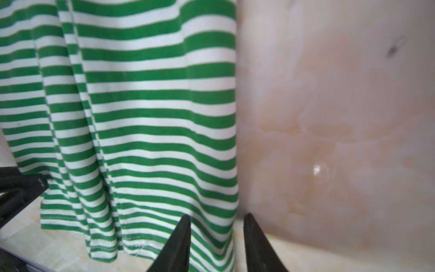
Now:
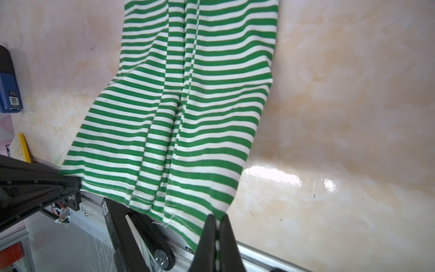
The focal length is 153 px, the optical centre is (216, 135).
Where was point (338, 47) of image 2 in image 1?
[324, 173]
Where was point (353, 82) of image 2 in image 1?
[349, 223]
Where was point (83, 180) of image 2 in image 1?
moved
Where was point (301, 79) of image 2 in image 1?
[270, 207]
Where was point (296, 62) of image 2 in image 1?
[260, 184]
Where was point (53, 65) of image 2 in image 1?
out of view
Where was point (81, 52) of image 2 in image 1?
out of view
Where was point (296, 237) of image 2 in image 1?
out of view
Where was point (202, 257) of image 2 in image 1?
on the gripper
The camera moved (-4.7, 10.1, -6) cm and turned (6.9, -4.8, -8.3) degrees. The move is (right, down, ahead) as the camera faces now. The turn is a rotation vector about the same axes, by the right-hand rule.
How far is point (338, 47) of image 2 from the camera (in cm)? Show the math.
Match in image 1: (324, 173)
Lens distortion: small, but non-square pixels can throw off triangulation
Depth by eye ~ 12.5 cm
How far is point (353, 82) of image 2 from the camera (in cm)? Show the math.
Match in image 1: (349, 223)
Lens distortion: small, but non-square pixels can throw off triangulation
Depth by eye ~ 12.5 cm
